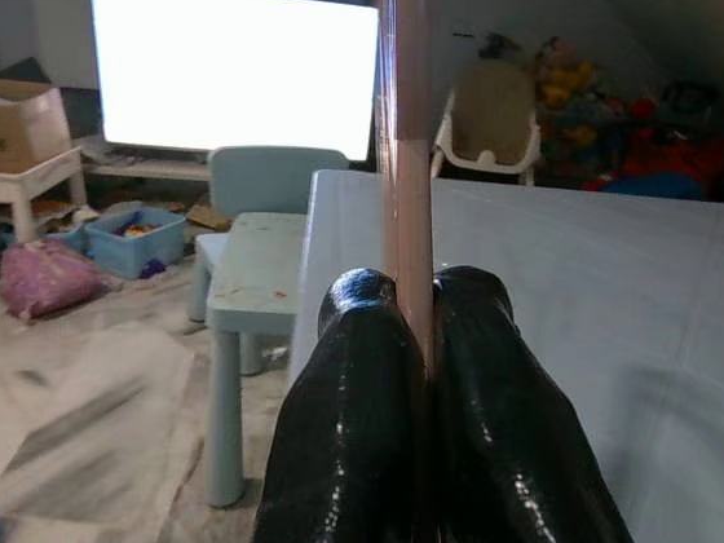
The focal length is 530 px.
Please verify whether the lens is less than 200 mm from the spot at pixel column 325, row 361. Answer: Yes.
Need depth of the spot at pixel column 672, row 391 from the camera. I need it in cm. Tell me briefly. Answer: The distance from the camera to the spot at pixel column 672, row 391 is 28.7 cm.
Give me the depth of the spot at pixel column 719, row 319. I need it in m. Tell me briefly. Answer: The camera sees the spot at pixel column 719, row 319 at a depth of 0.380 m.
